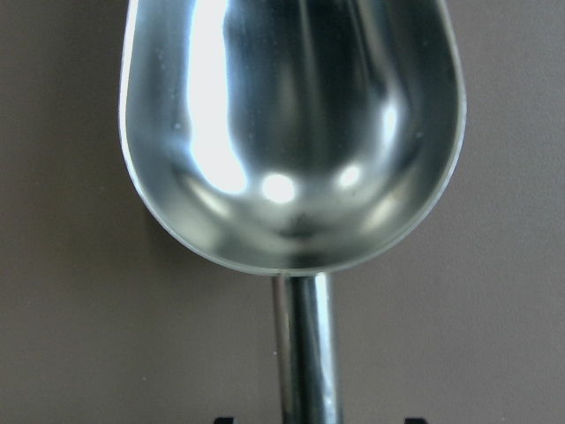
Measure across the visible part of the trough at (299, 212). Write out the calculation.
Physical size ≈ 8.6 cm
Opposite edges: (151, 212), (428, 212)
Size in the image = 428 - 151 = 277 px
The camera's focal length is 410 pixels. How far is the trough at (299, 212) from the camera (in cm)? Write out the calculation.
Depth = focal length * physical size / size in the image = 410 * 8.6 / 277 = 12.7 cm
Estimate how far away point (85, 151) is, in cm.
16.3
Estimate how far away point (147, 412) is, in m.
0.178
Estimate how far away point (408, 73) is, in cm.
13.6
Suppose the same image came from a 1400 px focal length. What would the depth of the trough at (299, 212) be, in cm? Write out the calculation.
Depth = focal length * physical size / size in the image = 1400 * 8.6 / 277 = 43.5 cm
